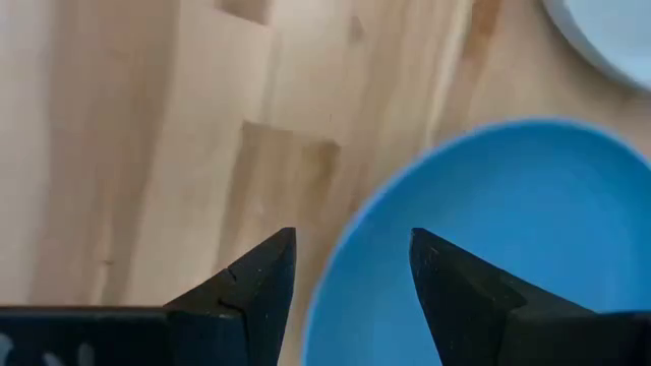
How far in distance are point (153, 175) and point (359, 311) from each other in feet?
0.391

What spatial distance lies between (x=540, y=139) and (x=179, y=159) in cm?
18.0

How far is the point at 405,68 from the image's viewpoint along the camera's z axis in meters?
0.160

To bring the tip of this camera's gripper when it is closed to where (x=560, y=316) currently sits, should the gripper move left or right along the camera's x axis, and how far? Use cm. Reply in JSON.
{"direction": "right", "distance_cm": 2.5}

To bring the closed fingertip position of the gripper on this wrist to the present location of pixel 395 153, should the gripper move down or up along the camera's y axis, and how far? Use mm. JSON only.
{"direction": "up", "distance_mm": 36}

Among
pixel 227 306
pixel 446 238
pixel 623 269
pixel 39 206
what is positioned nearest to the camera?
pixel 227 306

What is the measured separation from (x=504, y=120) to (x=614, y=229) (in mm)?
103

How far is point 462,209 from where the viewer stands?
0.174 m

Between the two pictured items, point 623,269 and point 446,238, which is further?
point 623,269

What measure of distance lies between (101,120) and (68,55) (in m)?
0.027

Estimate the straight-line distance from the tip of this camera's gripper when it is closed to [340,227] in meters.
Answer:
0.057

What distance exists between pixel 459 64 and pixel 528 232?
0.103 m

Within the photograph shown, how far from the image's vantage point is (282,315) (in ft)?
0.280

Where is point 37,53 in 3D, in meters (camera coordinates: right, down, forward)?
(-0.113, -0.051, 0.127)

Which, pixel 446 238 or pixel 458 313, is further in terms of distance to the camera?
pixel 446 238

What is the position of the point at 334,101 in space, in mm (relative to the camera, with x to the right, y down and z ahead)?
(3, -40, 155)

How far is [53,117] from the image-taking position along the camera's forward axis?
131mm

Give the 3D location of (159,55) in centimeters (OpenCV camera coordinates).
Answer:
(-7.0, -5.4, 13.6)

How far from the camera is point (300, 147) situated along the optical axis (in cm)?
15.6

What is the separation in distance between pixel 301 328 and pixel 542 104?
0.589 feet

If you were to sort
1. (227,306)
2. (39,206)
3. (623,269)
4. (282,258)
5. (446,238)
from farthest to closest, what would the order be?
(623,269), (446,238), (39,206), (282,258), (227,306)

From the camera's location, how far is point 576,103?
186 mm

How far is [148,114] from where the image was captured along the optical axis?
0.455 ft

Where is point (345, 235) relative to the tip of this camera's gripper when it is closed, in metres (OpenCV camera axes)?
(-0.002, 0.004, 0.046)

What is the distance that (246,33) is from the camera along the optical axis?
0.468ft

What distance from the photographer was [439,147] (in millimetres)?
159
